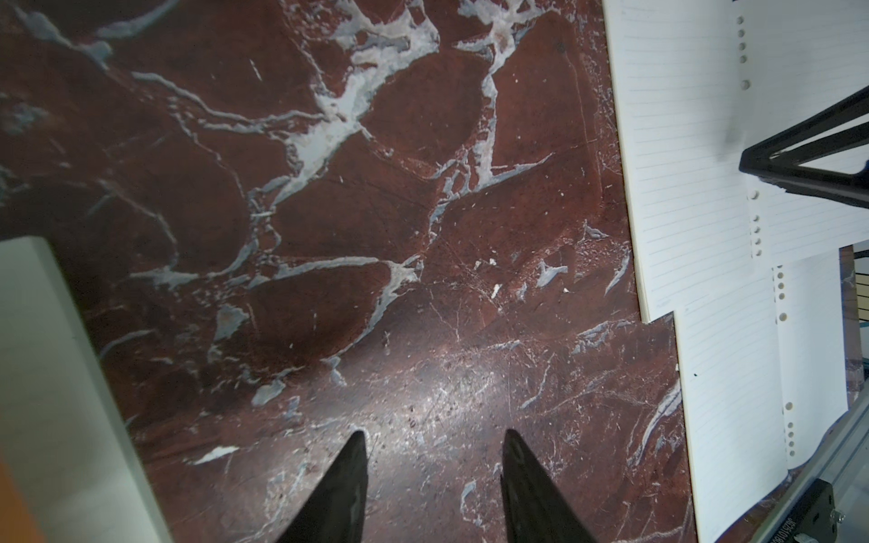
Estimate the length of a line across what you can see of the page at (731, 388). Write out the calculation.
Physical size ≈ 19.0 cm
Opposite edges: (723, 295), (743, 513)
Apparent size = √((743 - 723)² + (513 - 295)²) = 219 px
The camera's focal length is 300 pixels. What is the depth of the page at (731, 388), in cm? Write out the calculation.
Depth = focal length · physical size / apparent size = 300 · 19.0 / 219 = 26.0 cm
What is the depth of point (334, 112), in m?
0.13
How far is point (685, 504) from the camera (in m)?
0.24
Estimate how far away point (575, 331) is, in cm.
19.3
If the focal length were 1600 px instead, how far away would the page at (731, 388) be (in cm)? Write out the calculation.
Depth = focal length · physical size / apparent size = 1600 · 19.0 / 219 = 138.8 cm
